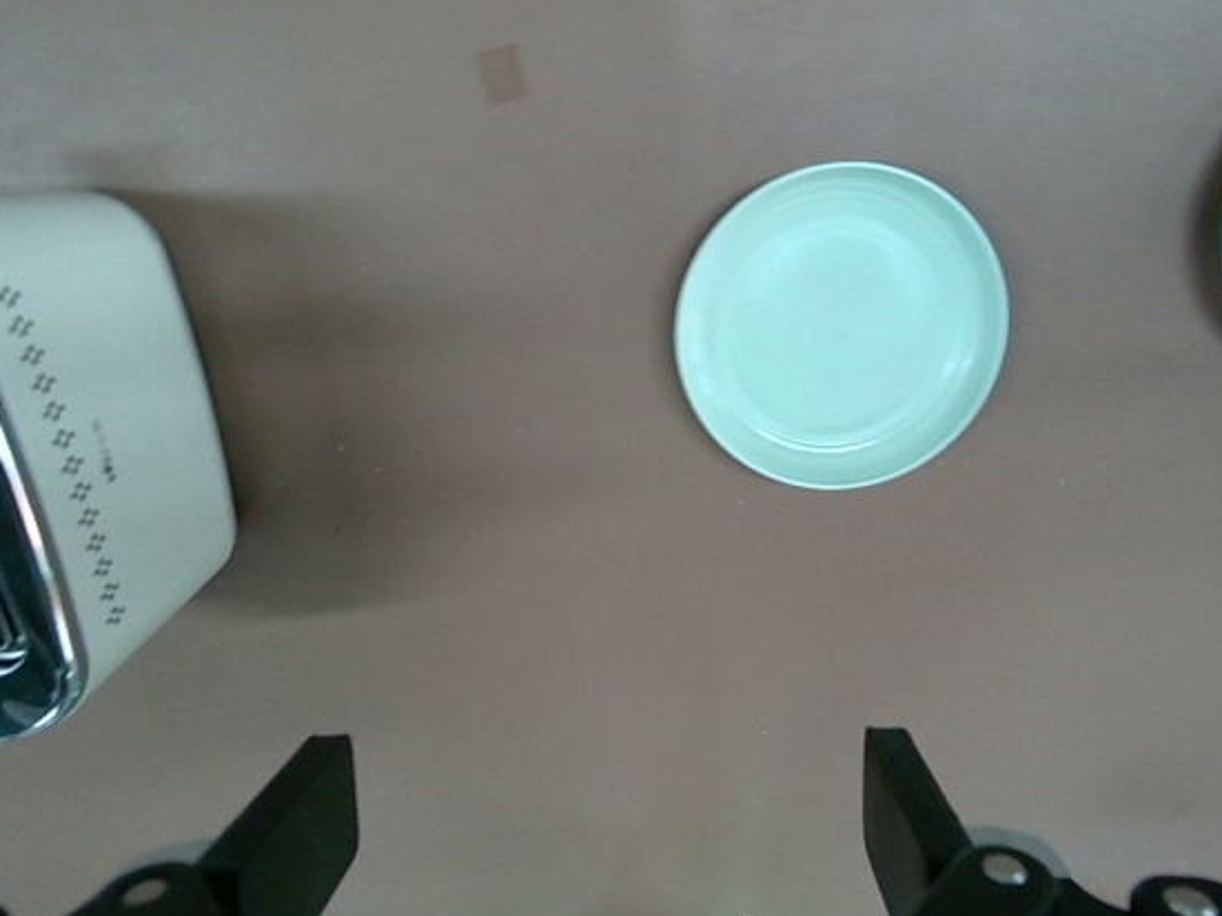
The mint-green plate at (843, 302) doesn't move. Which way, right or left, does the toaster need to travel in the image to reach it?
right
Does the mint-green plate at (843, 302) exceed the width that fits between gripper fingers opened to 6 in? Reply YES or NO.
YES
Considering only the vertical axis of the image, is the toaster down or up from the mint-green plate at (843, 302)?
down
